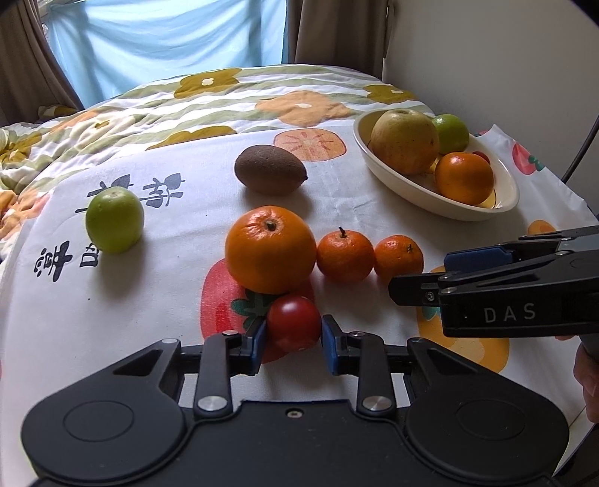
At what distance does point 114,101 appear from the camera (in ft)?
2.73

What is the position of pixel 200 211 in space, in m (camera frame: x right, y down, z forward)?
(-0.082, -0.042, 0.230)

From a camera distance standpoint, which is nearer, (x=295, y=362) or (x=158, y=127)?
(x=295, y=362)

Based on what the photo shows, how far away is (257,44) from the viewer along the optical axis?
1.17m

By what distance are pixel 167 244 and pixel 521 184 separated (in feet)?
1.47

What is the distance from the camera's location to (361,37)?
1.09 m

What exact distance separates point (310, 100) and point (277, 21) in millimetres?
801

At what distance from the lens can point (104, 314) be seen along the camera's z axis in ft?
0.55

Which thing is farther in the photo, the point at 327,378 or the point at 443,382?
the point at 327,378

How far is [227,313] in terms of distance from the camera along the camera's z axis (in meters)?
0.17

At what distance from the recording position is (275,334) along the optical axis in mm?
142

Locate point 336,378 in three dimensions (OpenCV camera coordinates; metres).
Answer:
(0.024, 0.069, 0.151)

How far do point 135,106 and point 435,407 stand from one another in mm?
1179

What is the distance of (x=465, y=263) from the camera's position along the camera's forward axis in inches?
6.51

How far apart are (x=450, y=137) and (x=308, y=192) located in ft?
0.63

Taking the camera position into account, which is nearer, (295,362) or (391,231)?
(295,362)

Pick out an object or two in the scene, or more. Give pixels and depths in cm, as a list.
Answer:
- large orange [270,249]: 15.7 cm
- small red tomato [295,322]: 13.9 cm
- tablecloth [169,300]: 17.8 cm

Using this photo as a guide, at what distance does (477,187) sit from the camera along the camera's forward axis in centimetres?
20.5
